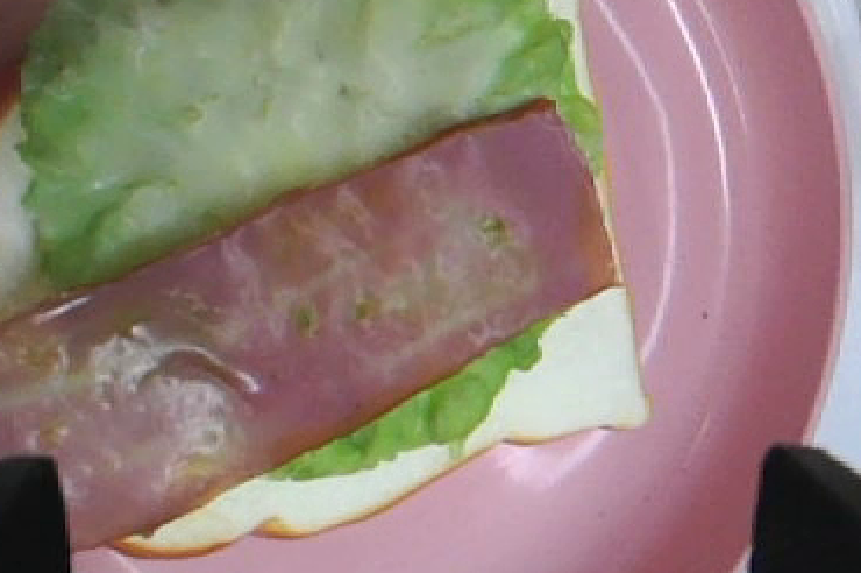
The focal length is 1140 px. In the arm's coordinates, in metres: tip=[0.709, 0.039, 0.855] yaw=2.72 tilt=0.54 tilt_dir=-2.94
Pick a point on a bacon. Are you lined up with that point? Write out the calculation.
Bacon: at (282, 320)
Going straight down, the gripper lands at: (176, 386)
Gap right in the image: about 0.018 m
Gap up in the image: about 0.010 m
Image right, in the arm's axes = (cos(yaw), sin(yaw)) = (cos(2.72), sin(2.72)) = (-0.912, 0.409)
Image up, in the arm's axes = (-sin(yaw), cos(yaw)) = (-0.409, -0.912)
Move = gap right * image right + gap up * image up = 0.018 * (-0.912, 0.409) + 0.010 * (-0.409, -0.912) = (-0.021, -0.002) m
Goal = tip + move = (0.709, 0.039) + (-0.021, -0.002) = (0.688, 0.037) m
Length of the move = sqrt((-0.021)^2 + (-0.002)^2) = 0.021 m
Lined up (within 0.02 m)? 0.021 >= 0.02, so no
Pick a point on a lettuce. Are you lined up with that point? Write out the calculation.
Lettuce: at (261, 50)
Going straight down, the gripper lands at: (176, 386)
Gap right in the image: about 0.016 m
Gap up in the image: about 0.059 m
Image right, in the arm's axes = (cos(yaw), sin(yaw)) = (cos(2.72), sin(2.72)) = (-0.912, 0.409)
Image up, in the arm's axes = (-sin(yaw), cos(yaw)) = (-0.409, -0.912)
Move = gap right * image right + gap up * image up = 0.016 * (-0.912, 0.409) + 0.059 * (-0.409, -0.912) = (-0.039, -0.047) m
Goal = tip + move = (0.709, 0.039) + (-0.039, -0.047) = (0.670, -0.008) m
Length of the move = sqrt((-0.039)^2 + (-0.047)^2) = 0.061 m
Lined up (within 0.02 m)? 0.061 >= 0.02, so no
